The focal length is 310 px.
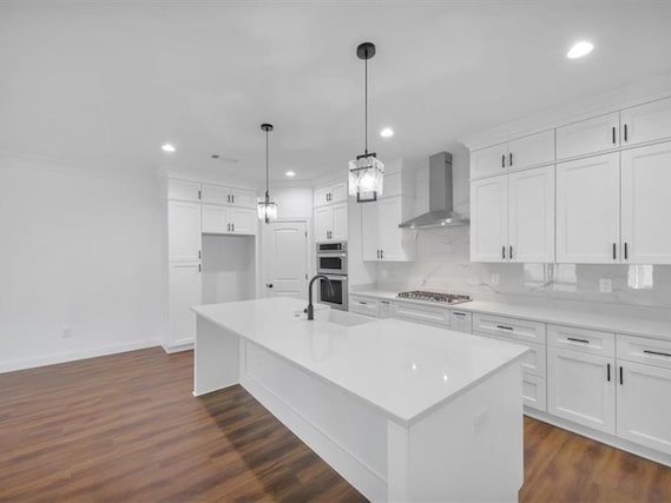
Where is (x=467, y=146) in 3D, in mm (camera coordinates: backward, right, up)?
(-3093, 1310, 1044)

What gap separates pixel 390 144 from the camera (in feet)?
10.6

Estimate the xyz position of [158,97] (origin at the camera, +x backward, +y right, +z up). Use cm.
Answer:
(-223, -129, 113)

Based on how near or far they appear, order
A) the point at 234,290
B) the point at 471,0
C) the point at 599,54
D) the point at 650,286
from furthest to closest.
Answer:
the point at 234,290 > the point at 650,286 > the point at 599,54 > the point at 471,0

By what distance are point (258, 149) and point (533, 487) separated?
3.54 meters

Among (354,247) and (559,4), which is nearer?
(559,4)

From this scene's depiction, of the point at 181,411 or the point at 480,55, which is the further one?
the point at 181,411

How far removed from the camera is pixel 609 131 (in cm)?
228

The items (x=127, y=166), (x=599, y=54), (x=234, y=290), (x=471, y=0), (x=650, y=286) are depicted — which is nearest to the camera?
(x=471, y=0)

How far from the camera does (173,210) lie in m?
4.15

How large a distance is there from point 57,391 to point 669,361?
4.98m

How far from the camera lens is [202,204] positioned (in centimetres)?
439

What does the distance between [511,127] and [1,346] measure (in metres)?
5.80

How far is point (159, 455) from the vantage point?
209 centimetres

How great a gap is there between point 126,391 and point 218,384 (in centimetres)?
91

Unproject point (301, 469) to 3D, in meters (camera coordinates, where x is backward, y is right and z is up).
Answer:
(-1.96, -0.22, -1.39)

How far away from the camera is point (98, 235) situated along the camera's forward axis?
4033mm

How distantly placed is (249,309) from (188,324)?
2125 millimetres

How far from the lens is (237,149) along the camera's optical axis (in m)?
3.34

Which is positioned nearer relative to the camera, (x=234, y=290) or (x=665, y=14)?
(x=665, y=14)

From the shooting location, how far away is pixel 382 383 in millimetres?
1184

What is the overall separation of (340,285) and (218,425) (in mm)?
2288

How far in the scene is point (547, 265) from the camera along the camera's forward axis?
2.90 m
